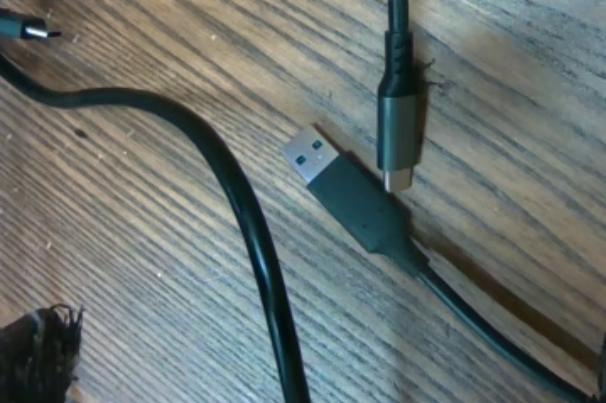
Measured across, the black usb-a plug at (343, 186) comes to 1.5 centimetres.
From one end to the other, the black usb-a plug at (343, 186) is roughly 5.0 centimetres.
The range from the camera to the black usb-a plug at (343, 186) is 14.7 centimetres.
